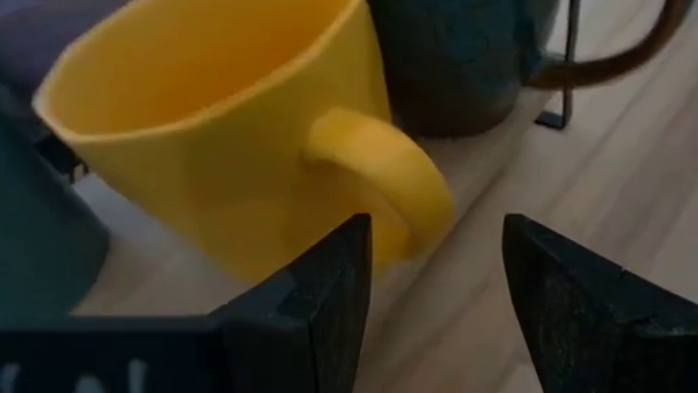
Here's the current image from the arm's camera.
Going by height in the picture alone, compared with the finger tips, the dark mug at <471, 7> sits higher.
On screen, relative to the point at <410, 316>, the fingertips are higher.
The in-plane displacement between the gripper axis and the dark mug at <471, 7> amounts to 1 centimetre to the right and 5 centimetres up.
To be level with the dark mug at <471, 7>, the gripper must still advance 5 centimetres.
